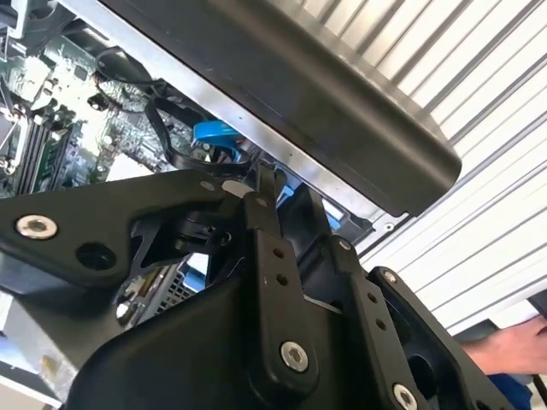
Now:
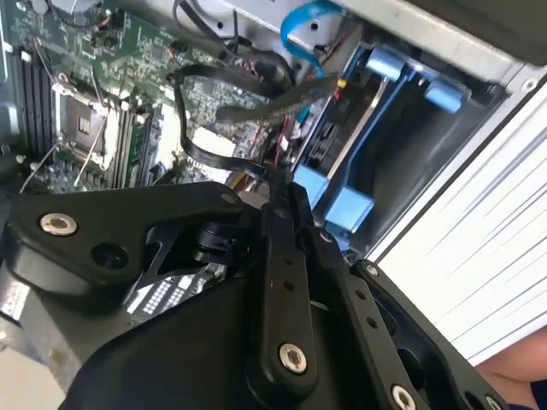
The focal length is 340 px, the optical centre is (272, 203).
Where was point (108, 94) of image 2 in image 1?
[19, 100]
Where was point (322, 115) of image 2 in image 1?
hidden
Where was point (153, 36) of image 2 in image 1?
[77, 56]
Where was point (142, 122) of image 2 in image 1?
[57, 139]
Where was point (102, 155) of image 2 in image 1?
[8, 160]
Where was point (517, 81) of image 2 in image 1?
[380, 223]
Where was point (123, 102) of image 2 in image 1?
[36, 115]
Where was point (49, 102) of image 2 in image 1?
out of view
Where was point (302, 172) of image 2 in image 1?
hidden
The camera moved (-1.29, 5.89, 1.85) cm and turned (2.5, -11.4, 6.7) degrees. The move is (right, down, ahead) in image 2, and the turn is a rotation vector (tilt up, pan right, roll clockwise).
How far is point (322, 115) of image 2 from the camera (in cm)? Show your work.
Same point in image 1: hidden, so can't triangulate
Estimated depth ≈ 18.5 cm
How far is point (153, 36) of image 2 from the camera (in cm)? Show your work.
Same point in image 1: (77, 56)
Lens distortion: small
Without the rotation = (77, 56) rotated by (-2.5, 11.4, -6.7) degrees = (148, 103)
Disparity in y = 103 − 36 = 67 px
Pixels from centre = 103 − 203 = -100 px
Depth = (focal length × move down − pixels from centre × move ahead) / disparity = (340 × 5.89 − (-100) × 1.85) / 67 = (2002.6 − (-185)) / 67 = 2187.6 / 67 = 32.7 cm
